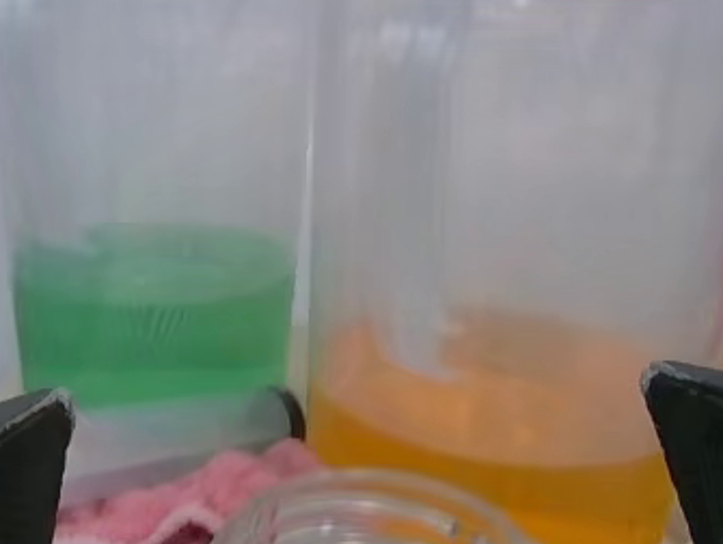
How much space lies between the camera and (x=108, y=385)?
43.8cm

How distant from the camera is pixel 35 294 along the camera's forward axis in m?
0.43

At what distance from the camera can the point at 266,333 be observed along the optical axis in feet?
1.49

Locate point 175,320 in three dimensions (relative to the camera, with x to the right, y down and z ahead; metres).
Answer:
(-0.096, 0.025, 0.430)

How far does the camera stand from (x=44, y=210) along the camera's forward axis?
1.340ft

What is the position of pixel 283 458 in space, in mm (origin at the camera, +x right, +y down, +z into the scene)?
(-36, 84, 381)

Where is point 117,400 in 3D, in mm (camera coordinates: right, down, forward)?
(-130, 68, 438)

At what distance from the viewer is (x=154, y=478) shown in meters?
0.38

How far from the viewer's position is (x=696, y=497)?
3.74 inches

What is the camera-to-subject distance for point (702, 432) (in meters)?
0.09

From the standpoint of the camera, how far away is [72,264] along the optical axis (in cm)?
42.1

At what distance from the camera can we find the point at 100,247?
0.42m
